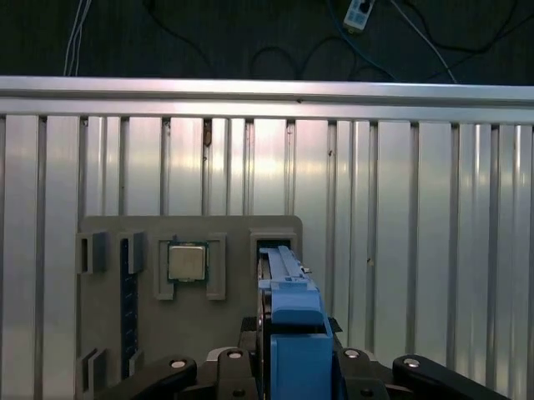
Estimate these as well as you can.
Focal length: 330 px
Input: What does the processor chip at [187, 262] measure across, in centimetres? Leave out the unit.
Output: 3.3
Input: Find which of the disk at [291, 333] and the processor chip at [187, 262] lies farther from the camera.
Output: processor chip
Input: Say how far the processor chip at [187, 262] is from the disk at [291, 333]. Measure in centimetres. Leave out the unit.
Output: 19.7
